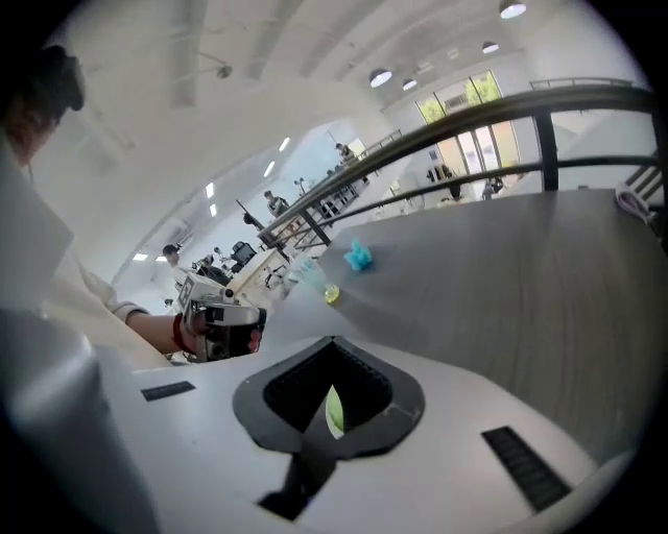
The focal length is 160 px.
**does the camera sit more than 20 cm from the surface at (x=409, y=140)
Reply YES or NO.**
YES

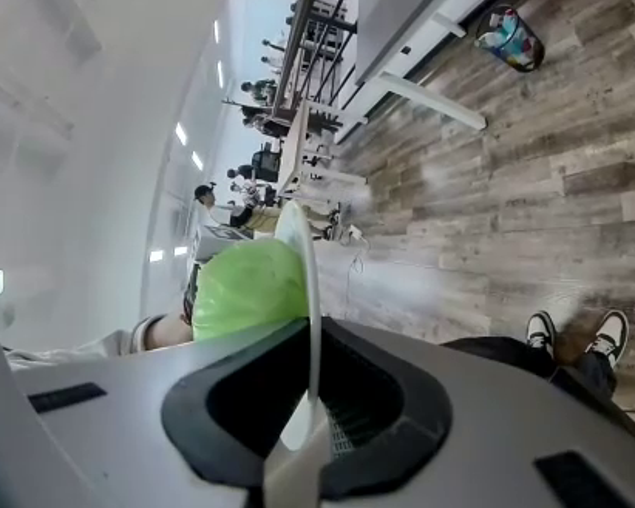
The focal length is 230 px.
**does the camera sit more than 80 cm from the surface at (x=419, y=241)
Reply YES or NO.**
YES

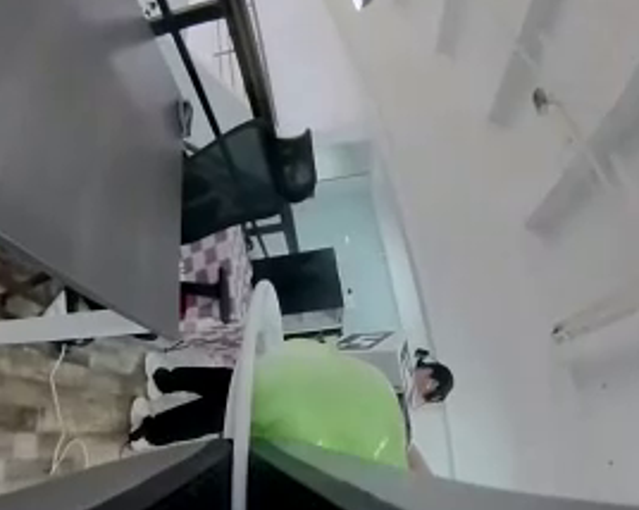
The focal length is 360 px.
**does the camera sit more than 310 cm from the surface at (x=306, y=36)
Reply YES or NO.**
YES

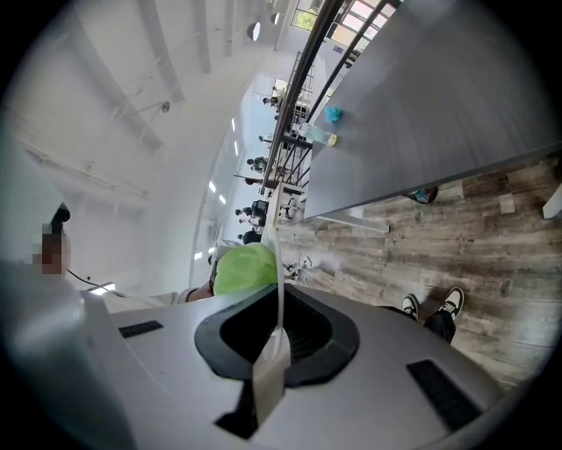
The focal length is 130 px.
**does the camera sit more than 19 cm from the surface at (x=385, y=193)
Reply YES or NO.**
YES

